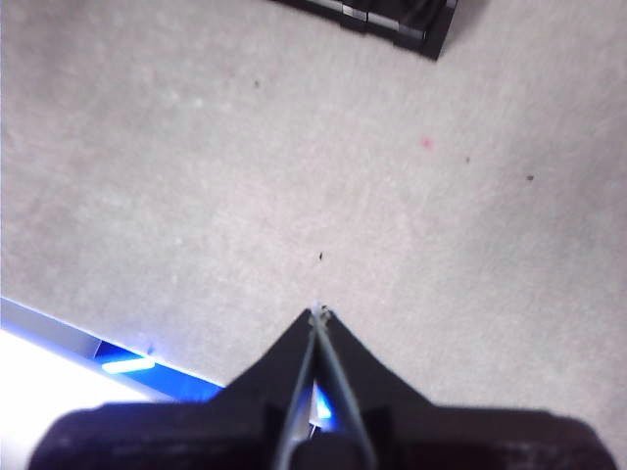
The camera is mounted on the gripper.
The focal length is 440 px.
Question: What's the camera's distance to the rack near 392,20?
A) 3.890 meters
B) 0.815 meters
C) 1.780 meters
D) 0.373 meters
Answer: D)

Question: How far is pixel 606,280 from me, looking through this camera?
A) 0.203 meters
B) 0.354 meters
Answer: B)

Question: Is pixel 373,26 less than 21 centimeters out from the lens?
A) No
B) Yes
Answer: A)

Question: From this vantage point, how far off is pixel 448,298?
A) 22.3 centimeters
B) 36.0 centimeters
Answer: B)

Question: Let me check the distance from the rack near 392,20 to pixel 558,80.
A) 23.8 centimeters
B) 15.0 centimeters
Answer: B)

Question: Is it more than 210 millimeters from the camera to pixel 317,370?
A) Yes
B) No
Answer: B)

